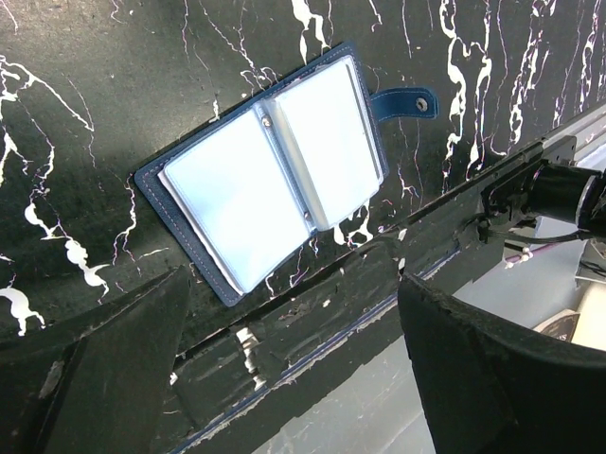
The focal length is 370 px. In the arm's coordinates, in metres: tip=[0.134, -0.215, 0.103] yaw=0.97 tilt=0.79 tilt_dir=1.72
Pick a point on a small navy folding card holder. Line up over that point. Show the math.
Small navy folding card holder: pixel (276, 172)
Where the gripper would land: (209, 222)
Error right in the image ≈ 0.046 m
Error up in the image ≈ 0.023 m
Image right, in the arm's axes = (cos(yaw), sin(yaw)) = (cos(0.97), sin(0.97)) = (0.565, 0.825)
Image up, in the arm's axes = (-sin(yaw), cos(yaw)) = (-0.825, 0.565)
Move = error right · image right + error up · image up = 0.046 · (0.565, 0.825) + 0.023 · (-0.825, 0.565) = (0.007, 0.051) m
Goal = tip + move = (0.134, -0.215) + (0.007, 0.051) = (0.141, -0.164) m
Distance to move = √(0.007² + 0.051²) = 0.051 m
Lined up before the move (within 0.02 m)? 0.051 ≥ 0.02, so no
